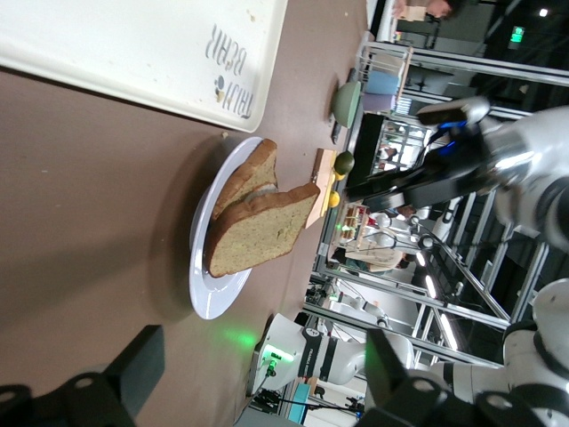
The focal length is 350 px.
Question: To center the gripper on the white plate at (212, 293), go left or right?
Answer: left

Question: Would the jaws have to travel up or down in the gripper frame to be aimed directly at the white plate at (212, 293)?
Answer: down

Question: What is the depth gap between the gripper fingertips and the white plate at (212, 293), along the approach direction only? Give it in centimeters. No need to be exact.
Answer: 23 cm

